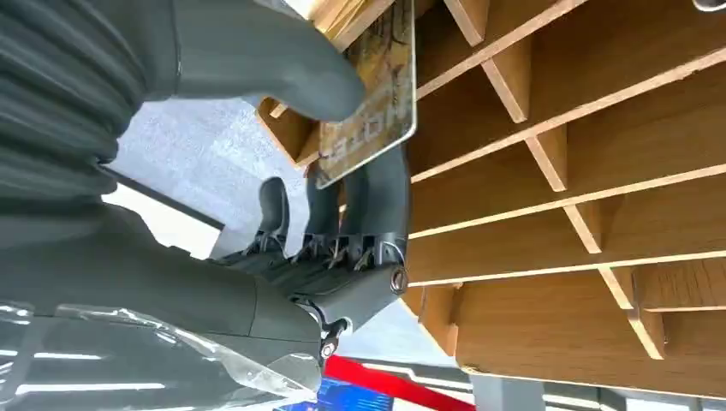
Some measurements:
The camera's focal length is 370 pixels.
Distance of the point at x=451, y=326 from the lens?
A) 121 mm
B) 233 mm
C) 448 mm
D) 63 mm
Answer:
B)
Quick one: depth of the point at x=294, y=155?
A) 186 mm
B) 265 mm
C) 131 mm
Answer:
A)
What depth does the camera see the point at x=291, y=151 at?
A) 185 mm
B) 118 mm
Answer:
A)
